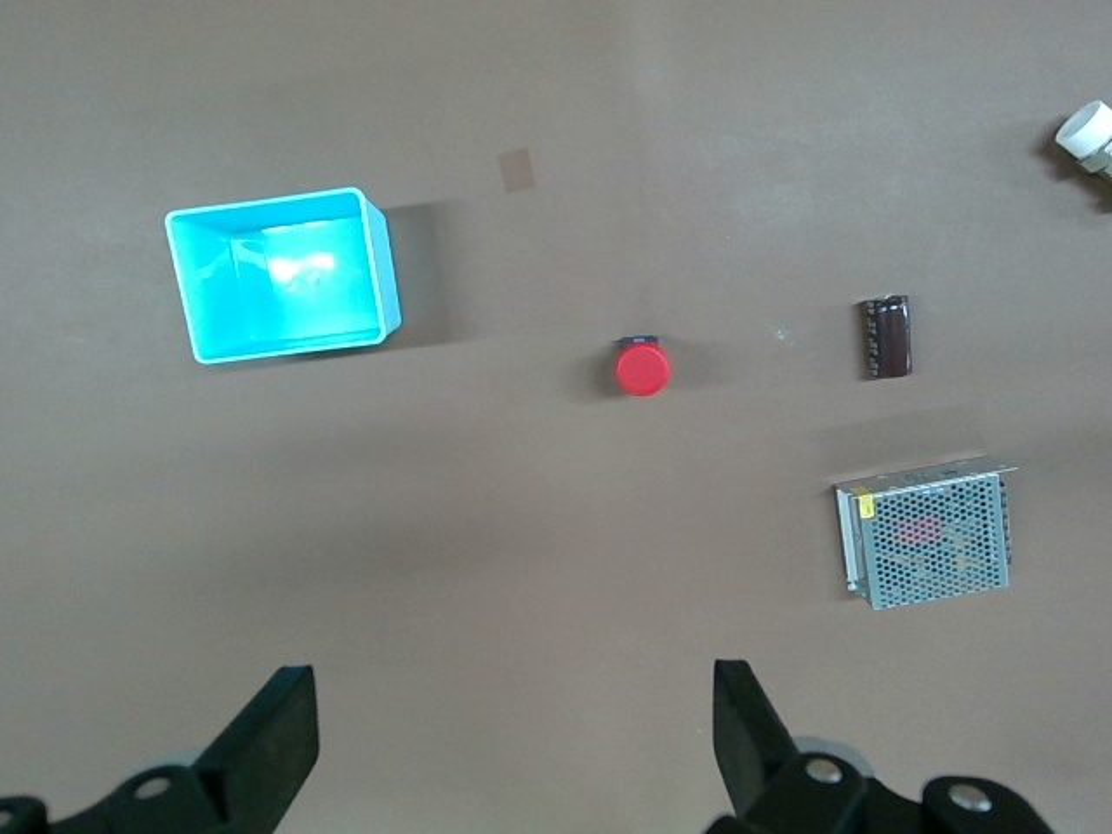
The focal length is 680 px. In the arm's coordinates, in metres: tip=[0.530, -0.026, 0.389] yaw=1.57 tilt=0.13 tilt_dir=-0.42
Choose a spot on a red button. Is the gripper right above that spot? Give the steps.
Red button: pixel (643, 369)
Going straight down, the gripper lands at: (574, 400)
Offset right in the picture ≈ 0.053 m
Offset up in the picture ≈ 0.034 m
Picture right, in the arm's axes = (cos(yaw), sin(yaw)) = (cos(1.57), sin(1.57)) = (0.001, 1.000)
Picture up, in the arm's axes = (-sin(yaw), cos(yaw)) = (-1.000, 0.001)
Move = offset right × picture right + offset up × picture up = 0.053 × (0.001, 1.000) + 0.034 × (-1.000, 0.001) = (-0.034, 0.053) m
New position = tip + move = (0.530, -0.026) + (-0.034, 0.053) = (0.496, 0.027) m
Length of the move = √((-0.034)² + 0.053²) = 0.063 m
Lined up (within 0.02 m)? 0.063 ≥ 0.02, so no
